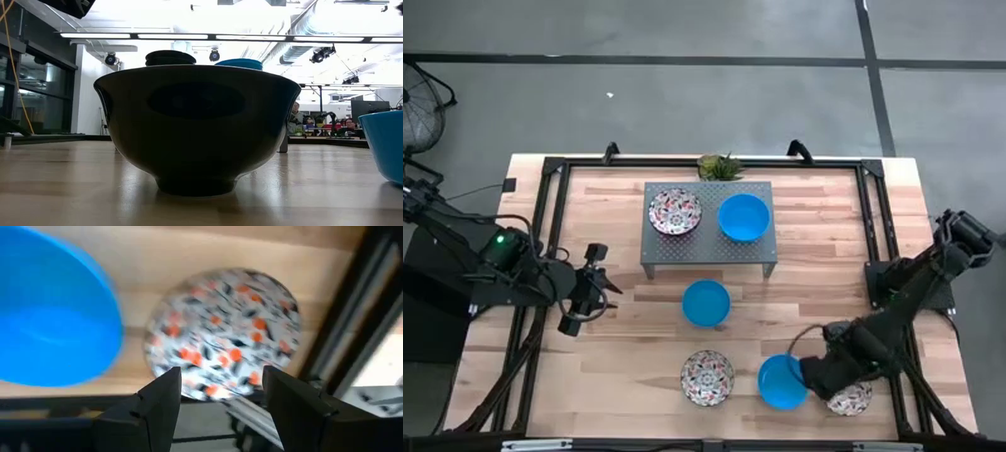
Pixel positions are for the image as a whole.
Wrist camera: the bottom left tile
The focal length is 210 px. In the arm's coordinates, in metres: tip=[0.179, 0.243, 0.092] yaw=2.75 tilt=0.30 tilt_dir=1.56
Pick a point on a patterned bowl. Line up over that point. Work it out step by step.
Patterned bowl: at (223, 332)
Spot straight below the gripper: (202, 292)
Gap right in the picture ≈ 0.016 m
Gap up in the picture ≈ -0.025 m
Picture right, in the arm's axes = (cos(yaw), sin(yaw)) = (cos(2.75), sin(2.75)) = (-0.924, 0.382)
Picture up, in the arm's axes = (-sin(yaw), cos(yaw)) = (-0.382, -0.924)
Move = gap right × picture right + gap up × picture up = 0.016 × (-0.924, 0.382) + (-0.025) × (-0.382, -0.924) = (-0.005, 0.029) m
New position = tip + move = (0.179, 0.243) + (-0.005, 0.029) = (0.174, 0.272) m
Length of the move = √((-0.005)² + 0.029²) = 0.029 m
Lined up to begin with (within 0.02 m)? 0.029 ≥ 0.02, so no
